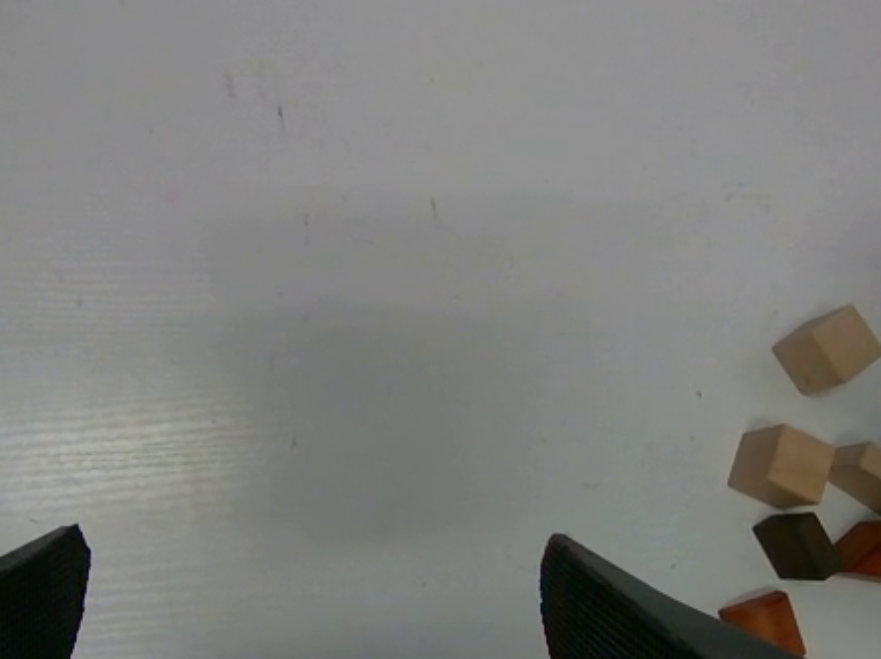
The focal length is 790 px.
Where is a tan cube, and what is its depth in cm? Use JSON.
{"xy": [783, 464], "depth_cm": 36.4}
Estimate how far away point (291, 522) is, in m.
0.357
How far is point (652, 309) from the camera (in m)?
0.396
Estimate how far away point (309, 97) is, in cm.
38.3
